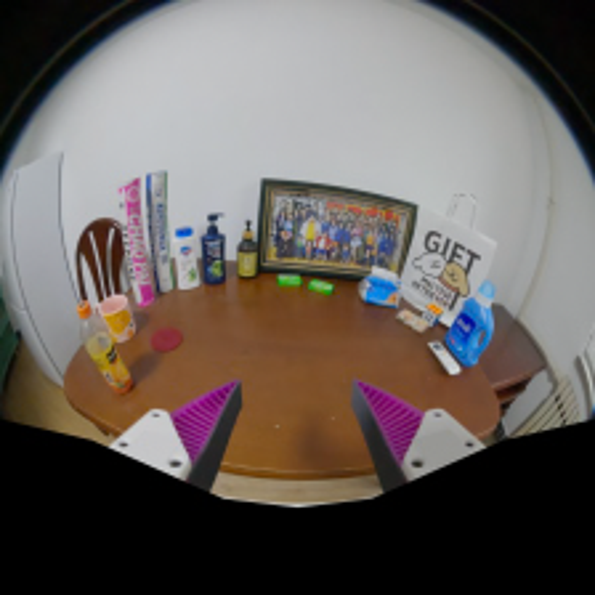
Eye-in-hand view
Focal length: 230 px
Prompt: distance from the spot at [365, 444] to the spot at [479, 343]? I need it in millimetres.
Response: Approximately 459 millimetres.

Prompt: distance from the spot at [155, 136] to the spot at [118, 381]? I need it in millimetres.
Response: Approximately 916 millimetres.

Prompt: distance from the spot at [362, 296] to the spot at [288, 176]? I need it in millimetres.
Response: Approximately 520 millimetres.

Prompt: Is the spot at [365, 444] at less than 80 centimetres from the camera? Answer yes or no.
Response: yes

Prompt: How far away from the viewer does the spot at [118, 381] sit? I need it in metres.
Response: Roughly 0.34 metres.

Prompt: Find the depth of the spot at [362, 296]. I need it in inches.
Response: Close to 31 inches.

